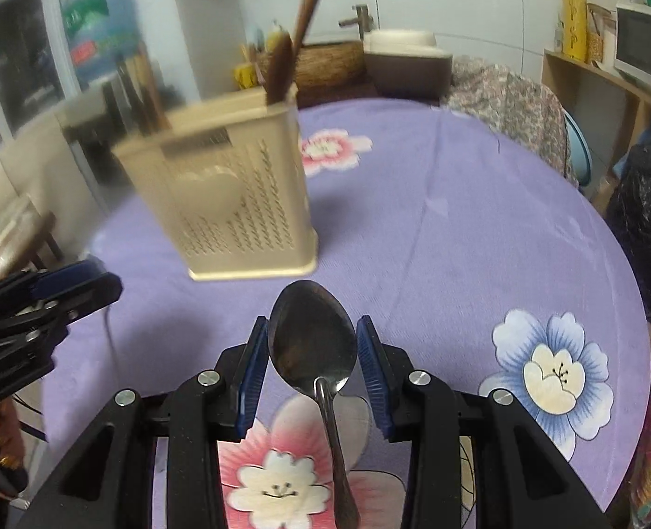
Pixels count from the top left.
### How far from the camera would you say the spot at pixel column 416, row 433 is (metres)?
0.061 metres

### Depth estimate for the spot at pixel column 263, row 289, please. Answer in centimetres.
25.8 centimetres

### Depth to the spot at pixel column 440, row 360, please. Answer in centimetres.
19.3 centimetres

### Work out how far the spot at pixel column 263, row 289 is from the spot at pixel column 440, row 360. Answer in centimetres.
16.4 centimetres

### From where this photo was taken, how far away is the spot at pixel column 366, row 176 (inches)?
14.3 inches

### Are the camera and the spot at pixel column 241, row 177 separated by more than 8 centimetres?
Yes

